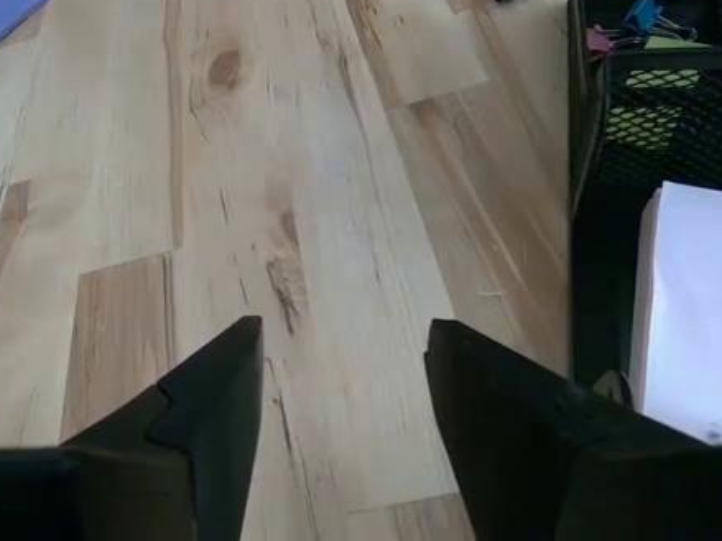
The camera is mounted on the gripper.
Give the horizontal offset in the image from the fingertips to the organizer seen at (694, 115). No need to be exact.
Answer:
Right 9 cm.
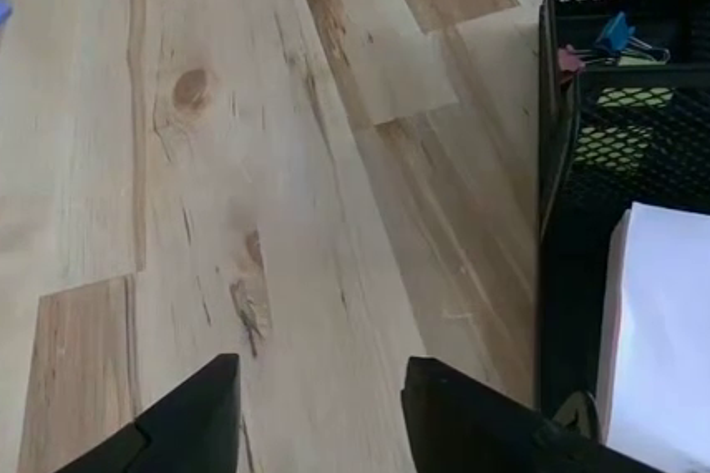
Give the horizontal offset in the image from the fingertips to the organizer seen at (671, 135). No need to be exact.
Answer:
Right 9 cm.
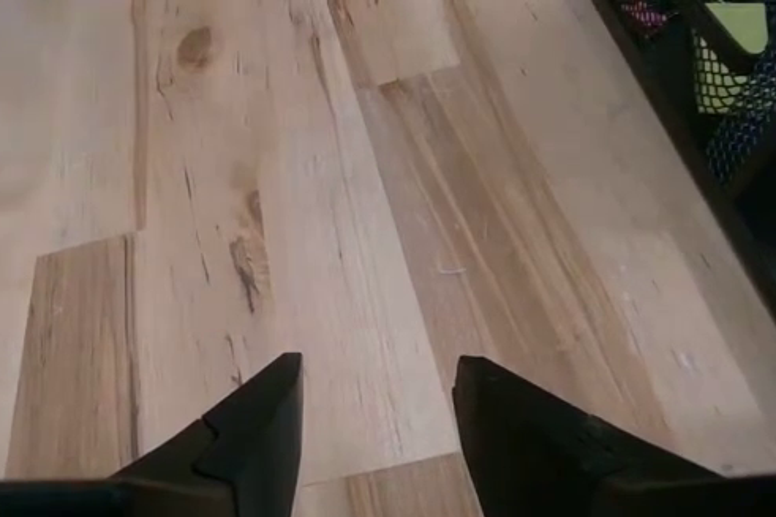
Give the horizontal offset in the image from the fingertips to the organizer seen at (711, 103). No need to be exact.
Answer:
Right 11 cm.
